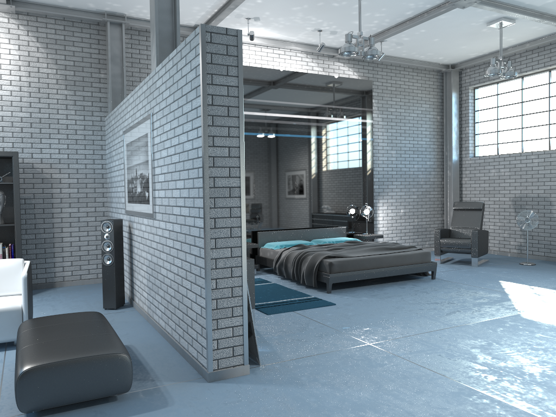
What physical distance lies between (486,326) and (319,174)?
189 inches

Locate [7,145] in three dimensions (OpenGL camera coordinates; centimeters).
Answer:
(-377, 88, -671)

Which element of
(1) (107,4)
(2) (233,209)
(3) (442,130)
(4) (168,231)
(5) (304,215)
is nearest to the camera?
(2) (233,209)

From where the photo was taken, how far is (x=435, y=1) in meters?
6.83

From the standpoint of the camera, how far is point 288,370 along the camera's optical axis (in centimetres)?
359

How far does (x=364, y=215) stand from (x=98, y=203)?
4712 mm

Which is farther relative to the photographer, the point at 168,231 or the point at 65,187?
the point at 65,187

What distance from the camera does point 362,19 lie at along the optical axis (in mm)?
7508

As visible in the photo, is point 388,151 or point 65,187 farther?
point 388,151

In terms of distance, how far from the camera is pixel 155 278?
4.73 meters

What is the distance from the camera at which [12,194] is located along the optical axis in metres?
6.56

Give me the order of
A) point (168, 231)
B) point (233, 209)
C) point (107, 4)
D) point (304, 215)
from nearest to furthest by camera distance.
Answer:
1. point (233, 209)
2. point (168, 231)
3. point (107, 4)
4. point (304, 215)

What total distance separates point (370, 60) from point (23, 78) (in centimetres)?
622

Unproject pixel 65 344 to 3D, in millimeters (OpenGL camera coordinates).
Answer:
(-1404, -901, -3188)

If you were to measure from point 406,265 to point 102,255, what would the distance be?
160 inches

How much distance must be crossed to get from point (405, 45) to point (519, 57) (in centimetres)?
225

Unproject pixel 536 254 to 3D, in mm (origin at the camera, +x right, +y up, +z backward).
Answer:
(4819, -856, -8988)

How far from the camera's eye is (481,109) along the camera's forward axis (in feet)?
33.3

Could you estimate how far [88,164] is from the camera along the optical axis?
7.21 metres

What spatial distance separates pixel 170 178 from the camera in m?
4.13

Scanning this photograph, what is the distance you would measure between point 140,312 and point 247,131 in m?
3.93

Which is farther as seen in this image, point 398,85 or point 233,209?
point 398,85

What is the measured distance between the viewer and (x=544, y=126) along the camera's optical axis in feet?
29.4
